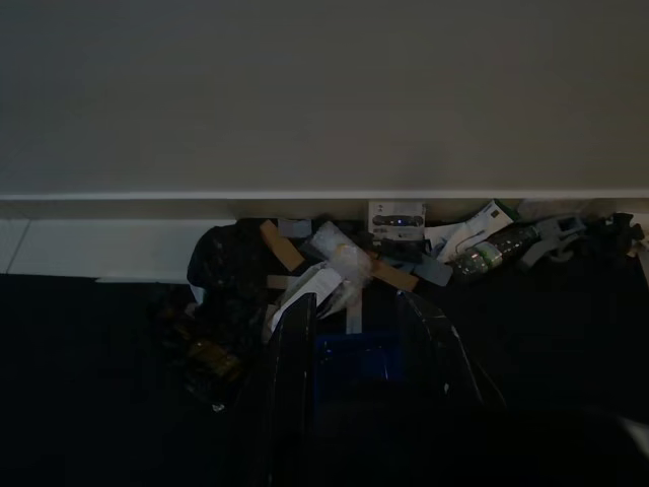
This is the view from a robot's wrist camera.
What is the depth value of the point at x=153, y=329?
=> 784 mm
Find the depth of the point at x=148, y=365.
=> 806 mm
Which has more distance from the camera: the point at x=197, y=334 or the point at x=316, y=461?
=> the point at x=197, y=334
